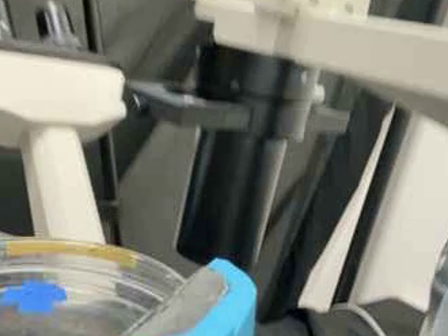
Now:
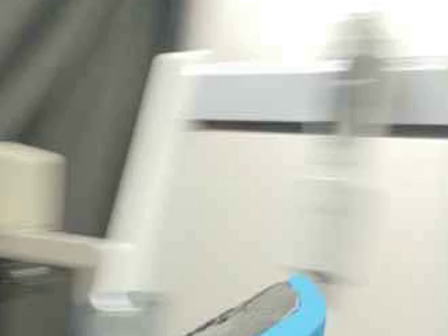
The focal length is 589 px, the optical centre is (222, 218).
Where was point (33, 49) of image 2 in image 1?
out of view
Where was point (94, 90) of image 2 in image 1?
out of view
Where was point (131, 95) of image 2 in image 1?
out of view
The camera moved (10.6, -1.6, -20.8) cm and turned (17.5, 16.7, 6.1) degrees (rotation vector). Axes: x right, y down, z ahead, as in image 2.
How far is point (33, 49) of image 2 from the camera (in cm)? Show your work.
Match in image 1: out of view, so can't triangulate
Estimated depth ~ 95.8 cm
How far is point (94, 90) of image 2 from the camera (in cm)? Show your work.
Match in image 1: out of view, so can't triangulate
Estimated depth ~ 101.5 cm
